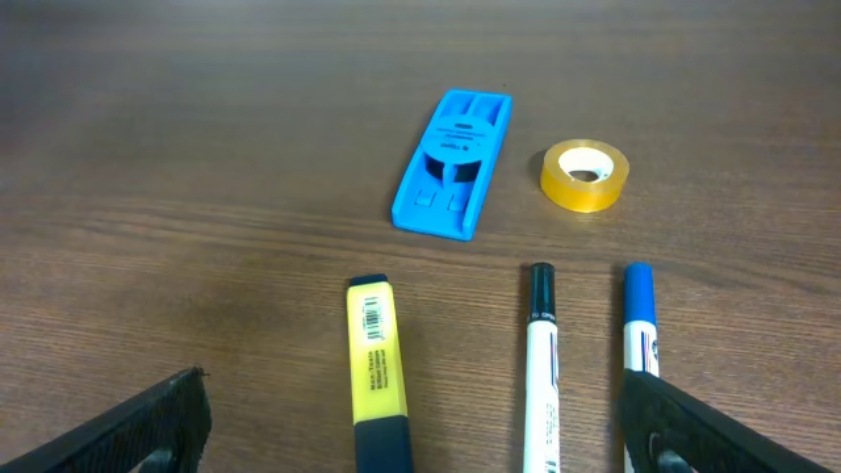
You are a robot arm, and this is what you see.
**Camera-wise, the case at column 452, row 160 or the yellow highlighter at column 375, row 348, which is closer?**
The yellow highlighter, it seems.

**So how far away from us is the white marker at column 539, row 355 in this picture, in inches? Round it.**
The camera is 8 in from the white marker at column 539, row 355.

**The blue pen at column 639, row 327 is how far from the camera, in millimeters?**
The depth is 213 mm.

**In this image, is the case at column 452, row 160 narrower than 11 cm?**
Yep.

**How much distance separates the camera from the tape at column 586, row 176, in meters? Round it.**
Close to 0.30 m.

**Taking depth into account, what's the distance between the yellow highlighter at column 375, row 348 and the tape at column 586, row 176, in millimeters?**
I get 195 mm.

